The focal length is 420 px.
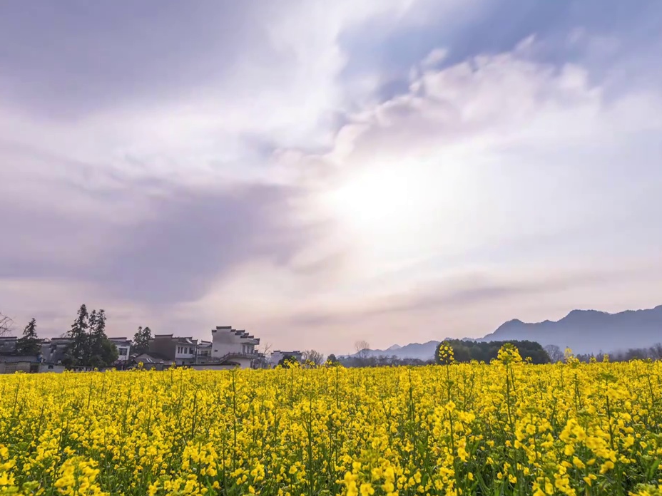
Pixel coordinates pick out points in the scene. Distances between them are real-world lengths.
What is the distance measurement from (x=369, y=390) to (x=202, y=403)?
5.35 m

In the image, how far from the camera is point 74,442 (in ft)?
34.6

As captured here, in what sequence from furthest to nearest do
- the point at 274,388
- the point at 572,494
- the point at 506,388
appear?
the point at 274,388
the point at 506,388
the point at 572,494

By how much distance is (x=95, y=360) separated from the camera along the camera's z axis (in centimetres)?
7509

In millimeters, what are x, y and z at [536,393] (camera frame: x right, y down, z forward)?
(5105, 3598, 9954)

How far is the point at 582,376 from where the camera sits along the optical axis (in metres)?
10.9

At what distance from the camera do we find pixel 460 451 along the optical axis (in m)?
5.15

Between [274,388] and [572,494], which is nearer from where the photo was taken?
[572,494]

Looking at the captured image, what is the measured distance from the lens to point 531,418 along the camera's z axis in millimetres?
5345

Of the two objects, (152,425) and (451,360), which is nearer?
(152,425)

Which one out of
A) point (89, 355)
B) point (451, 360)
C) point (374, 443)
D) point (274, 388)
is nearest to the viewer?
point (374, 443)

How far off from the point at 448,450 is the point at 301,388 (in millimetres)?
12024

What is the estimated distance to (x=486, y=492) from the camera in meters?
6.21

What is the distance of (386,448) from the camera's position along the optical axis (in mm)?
5612

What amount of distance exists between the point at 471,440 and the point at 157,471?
5744 millimetres

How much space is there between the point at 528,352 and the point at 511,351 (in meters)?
58.3

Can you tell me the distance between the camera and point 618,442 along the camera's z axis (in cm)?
555

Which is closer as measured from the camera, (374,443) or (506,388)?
(374,443)

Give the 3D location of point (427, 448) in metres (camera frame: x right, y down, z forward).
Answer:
(1.47, 3.03, 6.17)

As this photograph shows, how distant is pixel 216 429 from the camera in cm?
870

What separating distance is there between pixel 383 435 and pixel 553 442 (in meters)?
2.43

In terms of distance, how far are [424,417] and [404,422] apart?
0.43 metres

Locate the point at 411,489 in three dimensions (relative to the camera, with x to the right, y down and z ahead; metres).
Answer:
(1.13, 3.33, 5.64)
